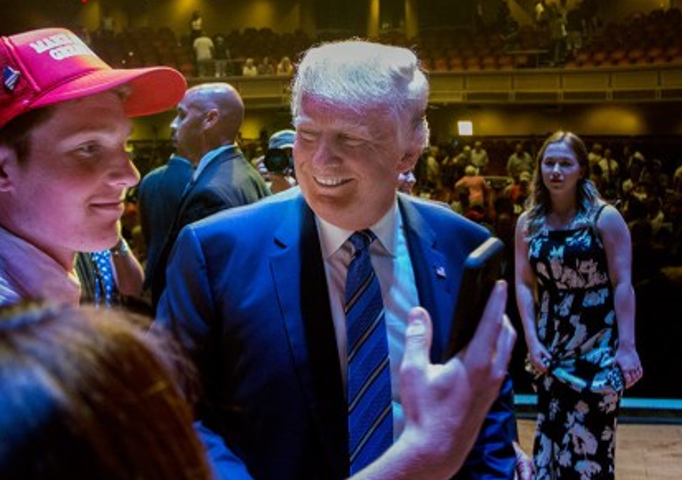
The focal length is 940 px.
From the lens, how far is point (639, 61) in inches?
722

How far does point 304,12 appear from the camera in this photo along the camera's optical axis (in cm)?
2205

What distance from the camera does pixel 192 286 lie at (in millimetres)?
1800

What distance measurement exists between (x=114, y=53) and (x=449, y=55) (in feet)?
23.1

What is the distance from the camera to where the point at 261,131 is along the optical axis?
1910cm

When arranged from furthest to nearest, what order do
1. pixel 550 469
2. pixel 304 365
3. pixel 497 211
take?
pixel 497 211
pixel 550 469
pixel 304 365

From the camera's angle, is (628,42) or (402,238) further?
(628,42)

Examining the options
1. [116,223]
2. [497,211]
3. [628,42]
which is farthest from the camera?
[628,42]

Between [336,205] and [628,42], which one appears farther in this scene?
[628,42]

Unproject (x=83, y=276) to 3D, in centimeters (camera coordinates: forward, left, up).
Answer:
(216, 60, -8)

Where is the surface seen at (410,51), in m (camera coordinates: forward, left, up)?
(1.98, -0.14, 0.40)

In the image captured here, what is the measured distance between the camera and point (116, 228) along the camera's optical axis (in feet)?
4.90

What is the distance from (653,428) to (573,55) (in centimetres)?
1426

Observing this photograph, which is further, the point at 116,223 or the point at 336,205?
the point at 336,205

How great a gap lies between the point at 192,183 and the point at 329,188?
6.62ft

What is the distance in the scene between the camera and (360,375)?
1.72 m

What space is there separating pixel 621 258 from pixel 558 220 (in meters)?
0.30

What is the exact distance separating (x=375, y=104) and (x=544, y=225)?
93.8 inches

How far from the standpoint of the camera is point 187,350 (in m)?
1.73

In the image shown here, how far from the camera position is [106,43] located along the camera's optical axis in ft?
64.1

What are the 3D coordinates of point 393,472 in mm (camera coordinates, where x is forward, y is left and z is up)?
(938, -52, -231)

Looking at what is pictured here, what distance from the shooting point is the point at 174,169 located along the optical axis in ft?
13.5

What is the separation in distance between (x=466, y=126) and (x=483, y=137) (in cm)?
560
